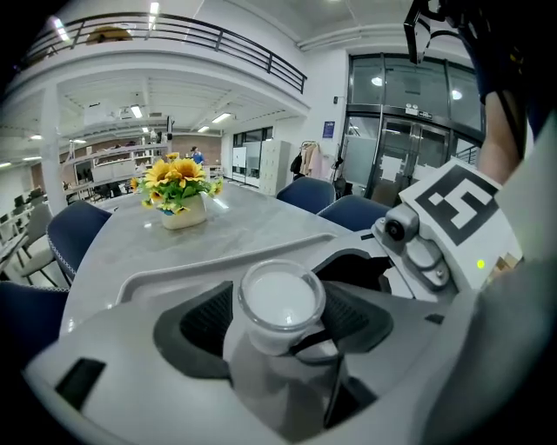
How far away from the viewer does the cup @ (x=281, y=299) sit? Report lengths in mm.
73 mm.
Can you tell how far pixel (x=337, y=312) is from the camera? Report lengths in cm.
6.6 cm.
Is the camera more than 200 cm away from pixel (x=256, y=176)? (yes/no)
Yes.
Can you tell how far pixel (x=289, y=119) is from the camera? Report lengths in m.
3.560 m.
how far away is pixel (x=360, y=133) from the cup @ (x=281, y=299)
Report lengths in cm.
409.6 cm.
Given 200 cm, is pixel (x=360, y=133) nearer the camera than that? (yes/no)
No.
